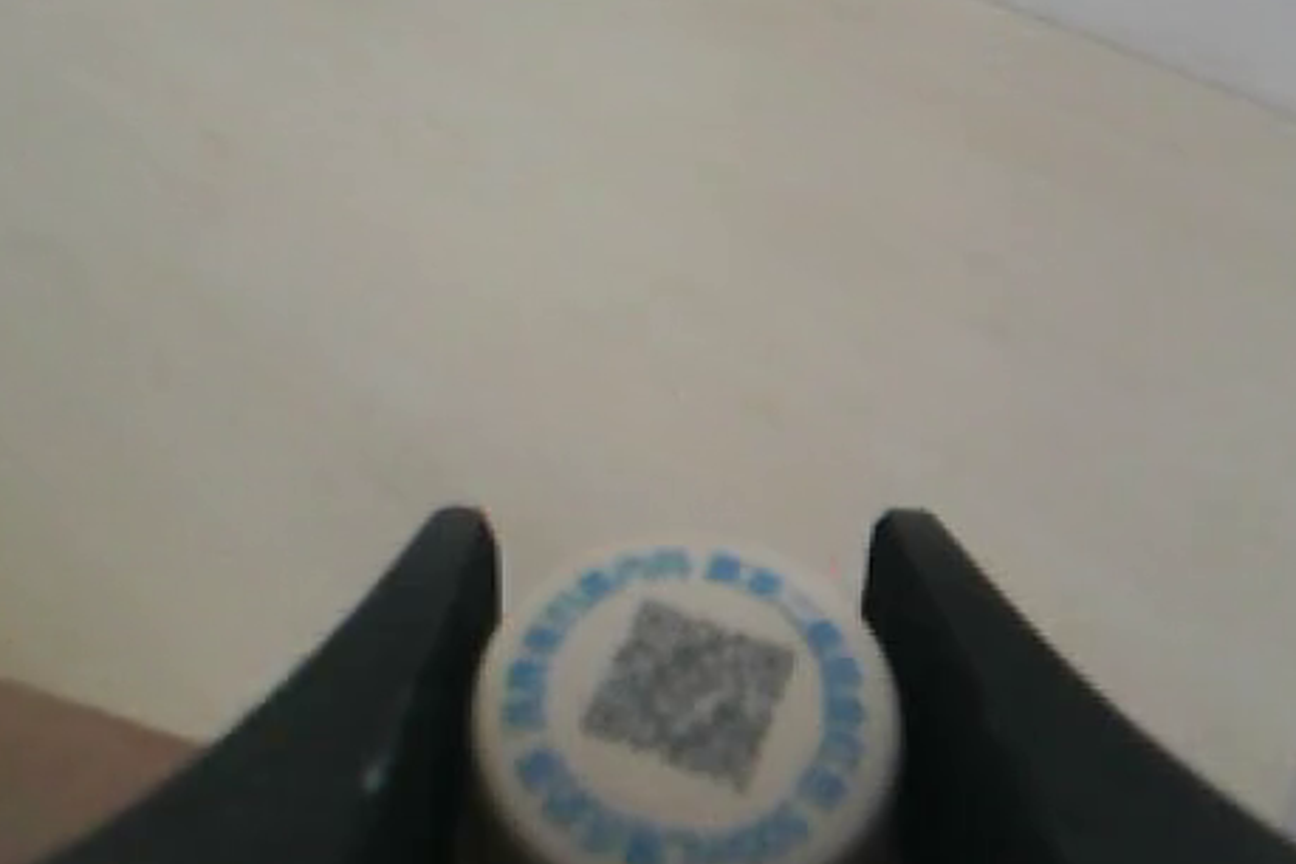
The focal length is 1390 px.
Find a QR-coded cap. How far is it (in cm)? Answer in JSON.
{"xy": [687, 707], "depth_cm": 9.2}
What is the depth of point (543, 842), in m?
0.085
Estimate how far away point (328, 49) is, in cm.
62.6
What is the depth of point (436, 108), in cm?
59.5
